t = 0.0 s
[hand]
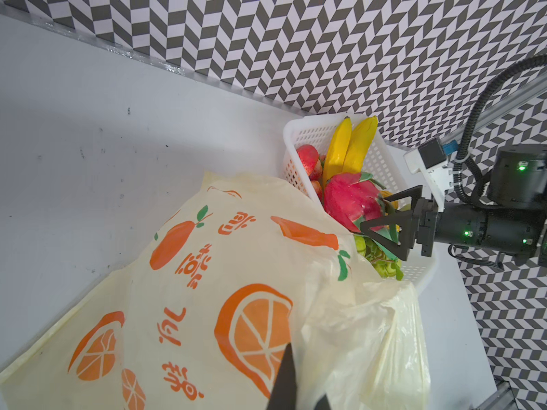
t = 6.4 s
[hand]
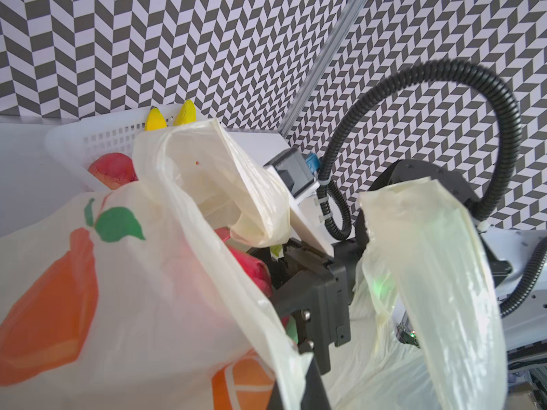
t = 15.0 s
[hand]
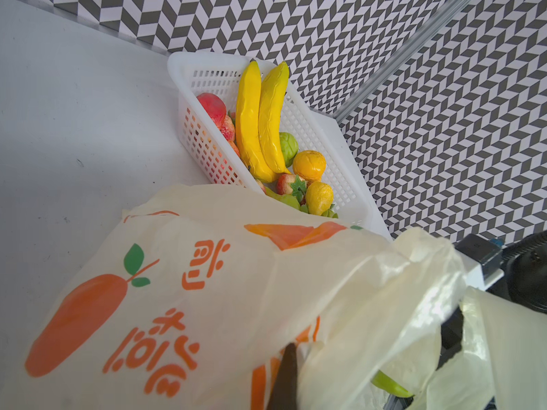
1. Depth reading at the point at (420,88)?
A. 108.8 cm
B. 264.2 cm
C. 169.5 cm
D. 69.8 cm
D
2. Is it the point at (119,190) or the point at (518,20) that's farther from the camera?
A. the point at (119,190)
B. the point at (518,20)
B
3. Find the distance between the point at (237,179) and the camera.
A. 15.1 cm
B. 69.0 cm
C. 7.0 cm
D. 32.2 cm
D
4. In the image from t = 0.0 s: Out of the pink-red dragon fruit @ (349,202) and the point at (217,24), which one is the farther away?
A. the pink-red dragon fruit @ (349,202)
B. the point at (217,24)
B
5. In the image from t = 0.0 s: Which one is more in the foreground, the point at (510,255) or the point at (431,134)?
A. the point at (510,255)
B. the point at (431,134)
A
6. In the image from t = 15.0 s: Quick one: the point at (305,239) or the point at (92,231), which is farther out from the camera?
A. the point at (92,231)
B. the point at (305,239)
A
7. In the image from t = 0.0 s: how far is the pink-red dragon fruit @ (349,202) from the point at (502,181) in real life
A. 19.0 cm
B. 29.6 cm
A
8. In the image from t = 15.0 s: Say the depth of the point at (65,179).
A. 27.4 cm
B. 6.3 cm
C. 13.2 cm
A
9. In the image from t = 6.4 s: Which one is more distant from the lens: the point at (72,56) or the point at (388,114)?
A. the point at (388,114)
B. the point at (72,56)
A
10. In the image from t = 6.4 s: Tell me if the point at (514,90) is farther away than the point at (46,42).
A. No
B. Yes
B
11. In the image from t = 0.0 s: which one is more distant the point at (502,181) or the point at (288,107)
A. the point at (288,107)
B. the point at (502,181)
A
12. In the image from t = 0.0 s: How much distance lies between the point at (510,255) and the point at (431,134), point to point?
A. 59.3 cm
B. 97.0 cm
A
